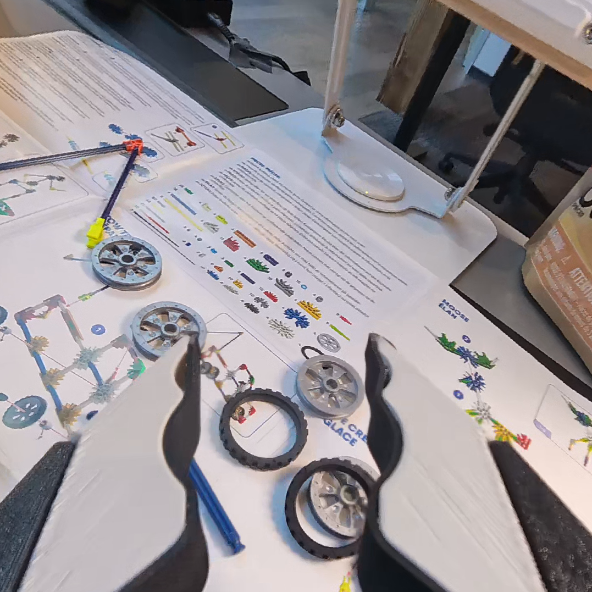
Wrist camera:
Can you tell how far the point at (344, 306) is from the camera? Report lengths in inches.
roughly 11.8 inches
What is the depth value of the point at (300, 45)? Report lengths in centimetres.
roughly 288.5 centimetres
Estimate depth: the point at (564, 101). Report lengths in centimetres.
roughly 181.6 centimetres
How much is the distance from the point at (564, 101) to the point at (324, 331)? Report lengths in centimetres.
roughly 194.6 centimetres
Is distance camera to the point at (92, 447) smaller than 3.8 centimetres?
no
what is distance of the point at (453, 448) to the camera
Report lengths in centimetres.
roughly 8.6 centimetres
